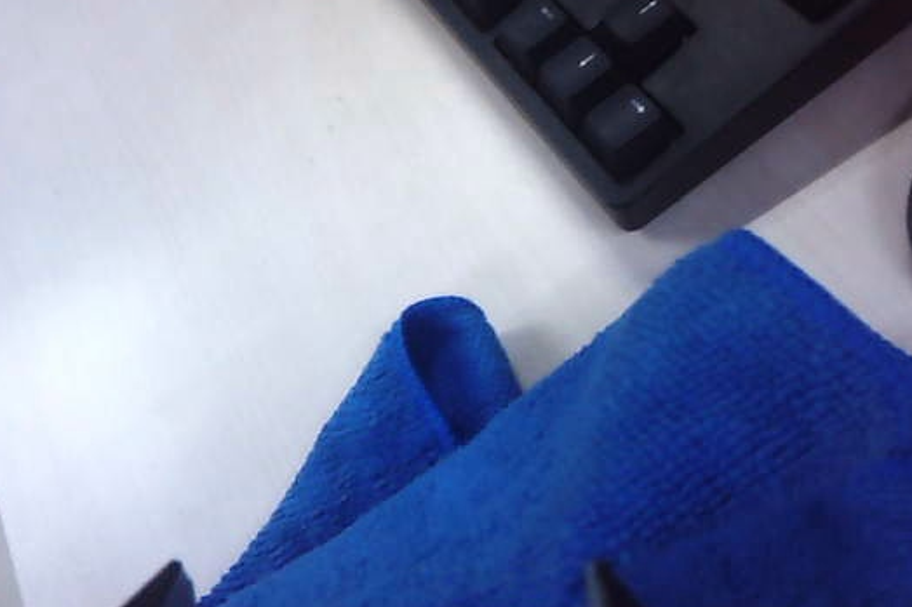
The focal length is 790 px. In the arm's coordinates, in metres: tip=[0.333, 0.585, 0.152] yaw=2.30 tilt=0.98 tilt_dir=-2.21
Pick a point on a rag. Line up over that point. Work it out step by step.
Rag: at (679, 489)
Going straight down, the gripper lands at: (557, 588)
Offset right in the image ≈ 0.033 m
Offset up in the image ≈ 0.012 m
Image right, in the arm's axes = (cos(yaw), sin(yaw)) = (cos(2.30), sin(2.30)) = (-0.666, 0.746)
Image up, in the arm's axes = (-sin(yaw), cos(yaw)) = (-0.746, -0.666)
Move = offset right × image right + offset up × image up = 0.033 × (-0.666, 0.746) + 0.012 × (-0.746, -0.666) = (-0.031, 0.017) m
Target = tip + move = (0.333, 0.585) + (-0.031, 0.017) = (0.302, 0.602) m
Distance to move = √((-0.031)² + 0.017²) = 0.035 m
Lined up already (within 0.02 m)? 0.035 ≥ 0.02, so no
